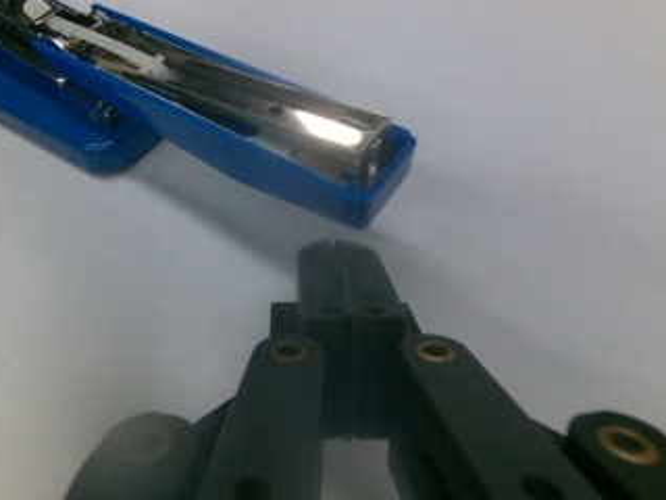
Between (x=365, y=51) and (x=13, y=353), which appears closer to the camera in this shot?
(x=13, y=353)

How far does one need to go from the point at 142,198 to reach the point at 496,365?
0.110m

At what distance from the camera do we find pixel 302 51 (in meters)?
0.178

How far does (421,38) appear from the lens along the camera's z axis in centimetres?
18.4

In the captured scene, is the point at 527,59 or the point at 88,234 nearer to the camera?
the point at 88,234

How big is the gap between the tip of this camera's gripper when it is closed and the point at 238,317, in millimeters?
25

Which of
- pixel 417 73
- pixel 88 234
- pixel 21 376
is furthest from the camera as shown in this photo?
pixel 417 73

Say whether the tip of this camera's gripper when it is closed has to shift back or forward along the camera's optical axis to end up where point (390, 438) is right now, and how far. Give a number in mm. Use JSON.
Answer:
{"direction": "back", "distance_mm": 34}

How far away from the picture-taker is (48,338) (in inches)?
4.33

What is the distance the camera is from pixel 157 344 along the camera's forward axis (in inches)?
4.36

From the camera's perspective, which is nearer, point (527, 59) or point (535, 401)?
point (535, 401)

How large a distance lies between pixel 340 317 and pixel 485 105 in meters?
0.119

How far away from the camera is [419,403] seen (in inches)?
2.48

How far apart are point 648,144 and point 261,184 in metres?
0.129

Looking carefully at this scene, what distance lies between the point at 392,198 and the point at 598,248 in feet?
0.192

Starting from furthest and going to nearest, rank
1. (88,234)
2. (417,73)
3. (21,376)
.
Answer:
1. (417,73)
2. (88,234)
3. (21,376)

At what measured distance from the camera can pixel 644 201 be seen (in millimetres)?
143

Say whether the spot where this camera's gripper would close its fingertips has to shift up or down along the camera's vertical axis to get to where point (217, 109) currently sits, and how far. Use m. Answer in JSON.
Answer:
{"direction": "up", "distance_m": 0.043}

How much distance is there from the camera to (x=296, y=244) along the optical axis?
0.423 ft

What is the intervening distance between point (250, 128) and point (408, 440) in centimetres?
7.4

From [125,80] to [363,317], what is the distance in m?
0.092

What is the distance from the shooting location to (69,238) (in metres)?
0.126

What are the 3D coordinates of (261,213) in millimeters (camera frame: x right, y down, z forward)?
(-22, -11, 134)

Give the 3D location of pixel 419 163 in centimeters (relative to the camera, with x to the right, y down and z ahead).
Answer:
(2.7, -2.8, 14.8)

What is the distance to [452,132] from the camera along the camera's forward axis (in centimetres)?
15.6

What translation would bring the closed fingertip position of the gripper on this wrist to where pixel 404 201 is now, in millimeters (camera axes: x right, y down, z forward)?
(23, -23, 26)

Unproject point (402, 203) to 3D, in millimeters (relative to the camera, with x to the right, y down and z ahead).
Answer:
(21, -14, 139)
